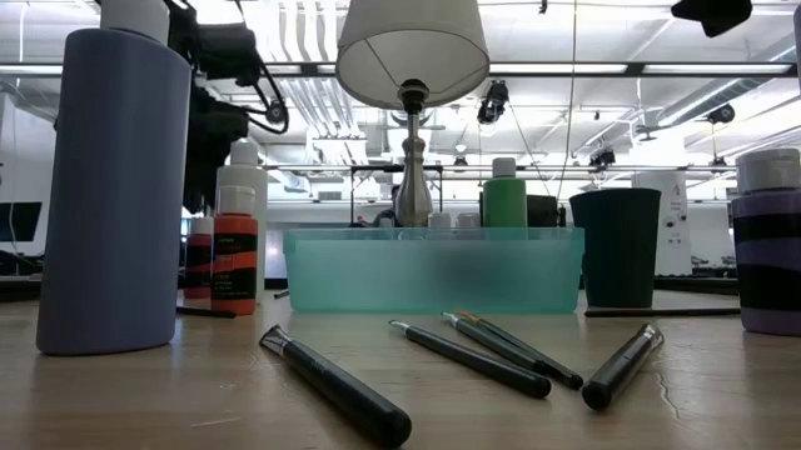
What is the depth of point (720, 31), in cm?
45.4
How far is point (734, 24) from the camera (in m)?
0.442
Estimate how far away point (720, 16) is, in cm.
42.1
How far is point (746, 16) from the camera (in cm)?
43.6
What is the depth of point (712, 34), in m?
0.464
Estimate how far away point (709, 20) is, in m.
0.427
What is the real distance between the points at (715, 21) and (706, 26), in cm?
4.4
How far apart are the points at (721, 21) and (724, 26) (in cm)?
1.5
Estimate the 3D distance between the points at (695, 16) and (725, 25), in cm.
5.0
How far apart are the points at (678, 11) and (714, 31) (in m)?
0.085
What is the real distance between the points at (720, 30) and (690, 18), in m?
0.064
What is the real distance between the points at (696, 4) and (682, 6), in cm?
1.6
